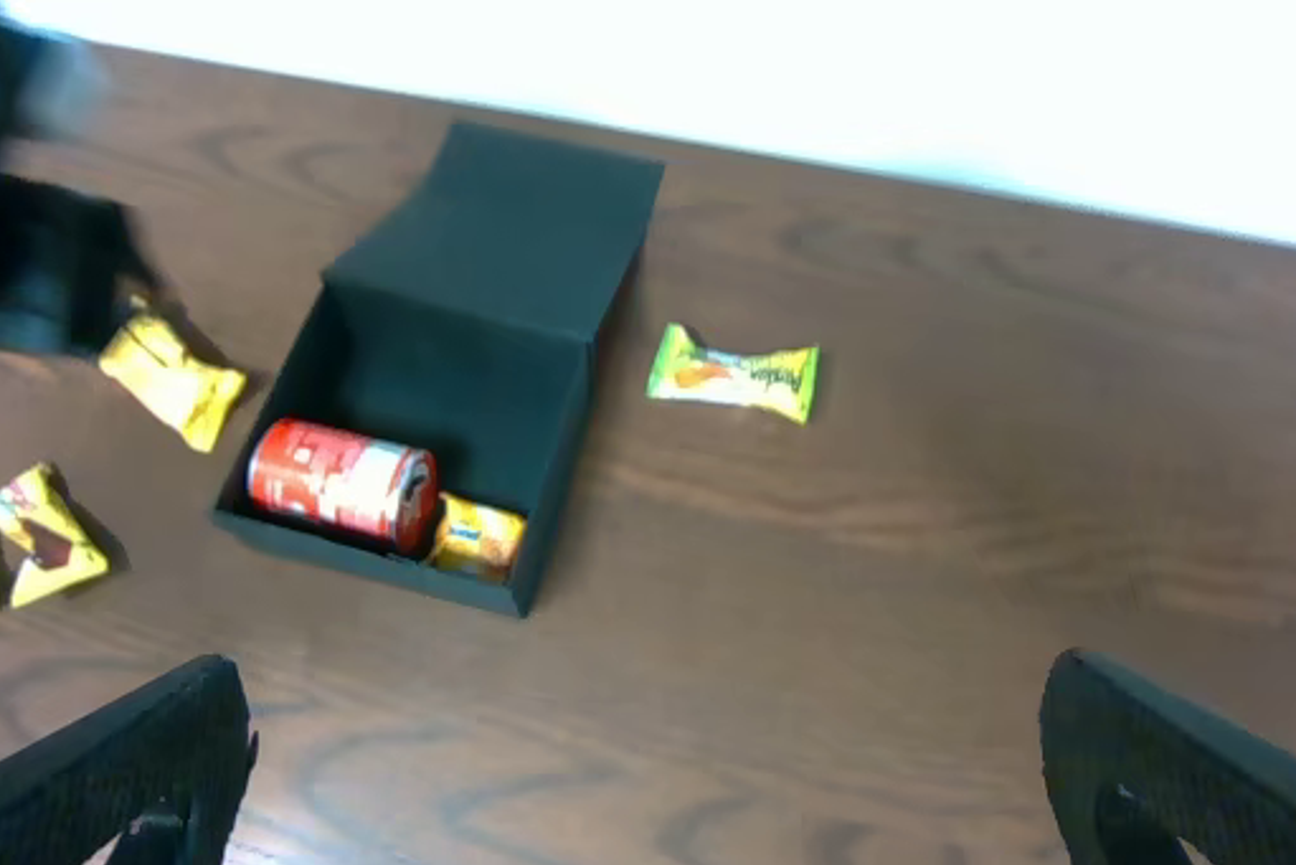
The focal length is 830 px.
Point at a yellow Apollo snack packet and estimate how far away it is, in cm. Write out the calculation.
Pixel: (703, 376)
Edge pixels: (654, 359), (812, 386)
Apparent size = √((812 - 654)² + (386 - 359)²) = 160 px
True size ≈ 11.9 cm
Distance from the camera = focal length · true size / apparent size = 830 · 11.9 / 160 = 61.7 cm
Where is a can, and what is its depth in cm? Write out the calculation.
Pixel: (338, 478)
Edge pixels: (254, 449), (434, 508)
Apparent size = √((434 - 254)² + (508 - 449)²) = 189 px
True size ≈ 12.2 cm
Distance from the camera = focal length · true size / apparent size = 830 · 12.2 / 189 = 53.6 cm
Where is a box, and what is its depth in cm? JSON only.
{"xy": [440, 364], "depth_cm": 63.5}
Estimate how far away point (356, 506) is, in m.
0.521
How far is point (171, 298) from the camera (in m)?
0.663
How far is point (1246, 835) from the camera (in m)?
0.063
